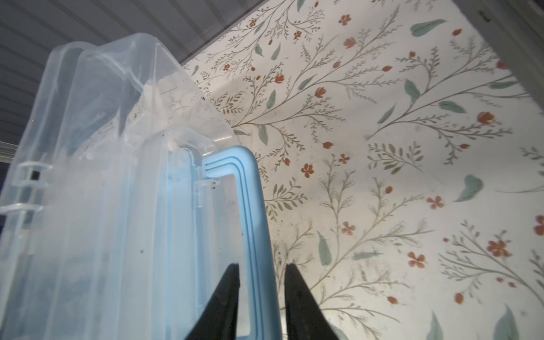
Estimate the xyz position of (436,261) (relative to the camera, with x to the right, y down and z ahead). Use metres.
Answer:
(0.159, 0.082, 0.174)

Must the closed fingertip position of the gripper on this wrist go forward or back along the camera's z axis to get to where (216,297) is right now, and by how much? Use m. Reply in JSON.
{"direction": "back", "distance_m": 0.024}

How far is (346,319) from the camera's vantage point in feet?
0.64

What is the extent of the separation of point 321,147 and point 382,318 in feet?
0.58

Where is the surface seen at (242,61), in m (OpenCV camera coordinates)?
(-0.036, -0.182, 0.355)

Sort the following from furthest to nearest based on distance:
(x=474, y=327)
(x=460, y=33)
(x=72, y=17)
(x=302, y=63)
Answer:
(x=72, y=17), (x=302, y=63), (x=460, y=33), (x=474, y=327)

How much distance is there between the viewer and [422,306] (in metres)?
0.17

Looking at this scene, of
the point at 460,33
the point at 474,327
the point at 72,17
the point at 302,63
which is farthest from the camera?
the point at 72,17

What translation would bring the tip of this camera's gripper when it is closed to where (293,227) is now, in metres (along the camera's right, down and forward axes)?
(0.041, 0.022, 0.147)

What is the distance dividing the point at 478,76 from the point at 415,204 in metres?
0.14

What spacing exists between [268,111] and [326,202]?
0.16m

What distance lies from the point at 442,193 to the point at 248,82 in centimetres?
29.9

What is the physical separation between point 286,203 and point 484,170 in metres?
0.19

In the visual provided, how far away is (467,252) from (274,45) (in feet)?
1.14

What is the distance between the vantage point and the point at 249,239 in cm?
9.9

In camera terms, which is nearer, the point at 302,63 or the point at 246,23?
the point at 302,63

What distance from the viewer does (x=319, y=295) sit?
0.21 meters

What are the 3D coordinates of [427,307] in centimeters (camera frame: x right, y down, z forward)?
(14.8, 11.8, 17.0)

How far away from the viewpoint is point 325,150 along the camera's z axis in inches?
9.66

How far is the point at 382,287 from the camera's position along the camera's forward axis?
0.19 m

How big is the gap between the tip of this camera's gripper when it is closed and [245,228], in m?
0.02

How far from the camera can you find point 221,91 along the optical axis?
36.3 cm

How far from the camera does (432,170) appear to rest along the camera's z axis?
190 millimetres

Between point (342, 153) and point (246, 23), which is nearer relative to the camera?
point (342, 153)

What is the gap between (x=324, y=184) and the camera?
0.775 ft

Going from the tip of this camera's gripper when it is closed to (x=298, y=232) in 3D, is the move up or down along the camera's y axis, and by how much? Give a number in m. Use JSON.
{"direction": "down", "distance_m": 0.027}

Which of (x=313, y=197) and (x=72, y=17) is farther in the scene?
(x=72, y=17)
